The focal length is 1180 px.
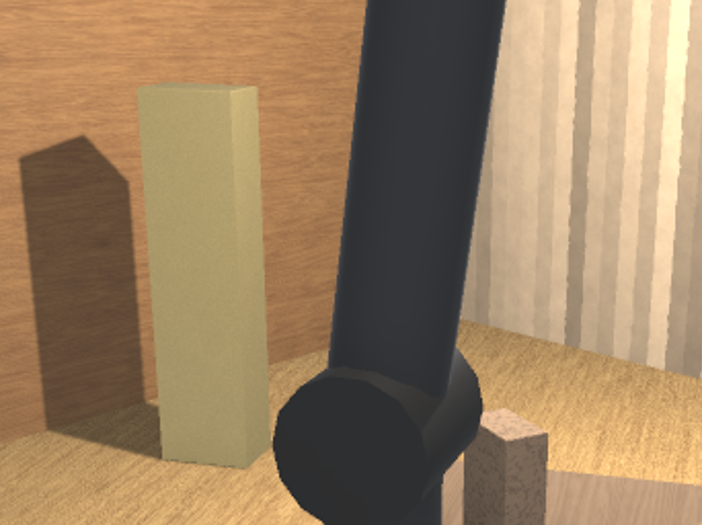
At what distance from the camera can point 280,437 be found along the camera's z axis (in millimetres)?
664

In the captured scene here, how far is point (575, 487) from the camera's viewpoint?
99.7 centimetres

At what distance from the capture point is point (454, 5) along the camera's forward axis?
0.593 meters

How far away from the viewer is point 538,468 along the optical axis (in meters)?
0.863

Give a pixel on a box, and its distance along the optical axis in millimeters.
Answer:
[505, 485], 853 millimeters
